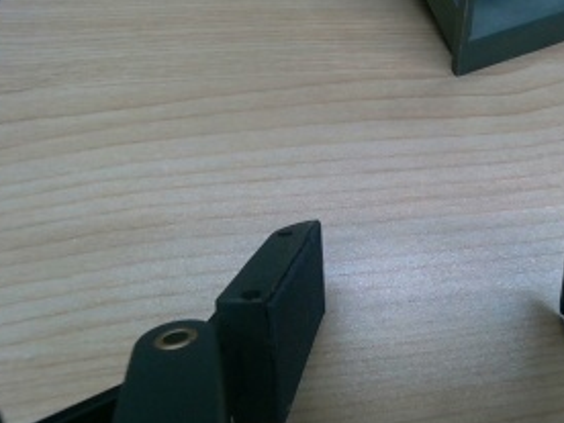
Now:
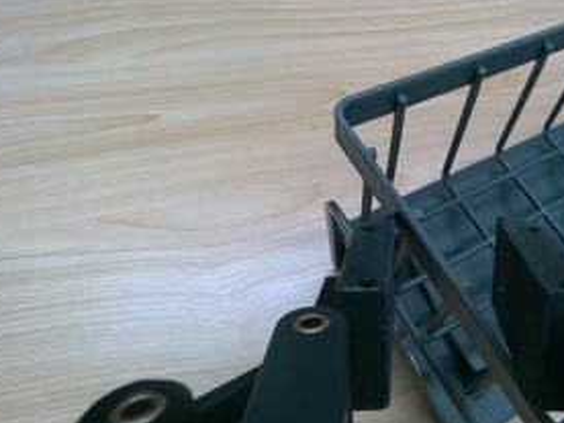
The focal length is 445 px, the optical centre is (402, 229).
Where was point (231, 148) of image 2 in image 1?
out of view
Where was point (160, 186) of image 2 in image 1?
out of view
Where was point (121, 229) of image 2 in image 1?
out of view
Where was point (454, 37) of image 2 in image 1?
out of view
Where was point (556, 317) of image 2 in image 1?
on the gripper
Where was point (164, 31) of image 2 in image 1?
out of view
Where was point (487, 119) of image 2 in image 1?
out of view
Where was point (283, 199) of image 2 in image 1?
out of view
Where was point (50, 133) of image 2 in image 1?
out of view
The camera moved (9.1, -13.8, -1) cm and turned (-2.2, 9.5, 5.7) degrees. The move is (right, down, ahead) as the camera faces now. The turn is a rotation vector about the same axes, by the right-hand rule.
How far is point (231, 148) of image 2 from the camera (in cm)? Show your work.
Same point in image 1: out of view, so can't triangulate
Depth ≈ 22.6 cm
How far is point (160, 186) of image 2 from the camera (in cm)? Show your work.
Same point in image 1: out of view, so can't triangulate
Depth ≈ 21.1 cm
